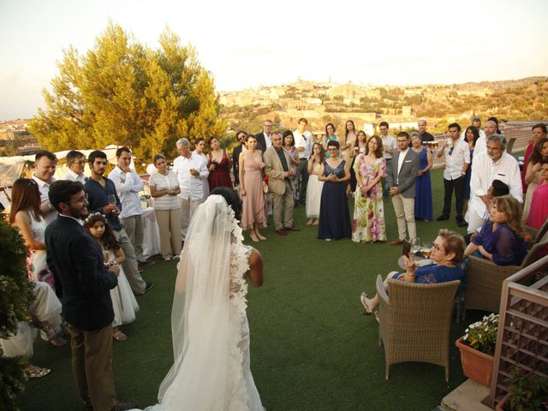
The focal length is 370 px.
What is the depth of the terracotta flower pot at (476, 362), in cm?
275.4
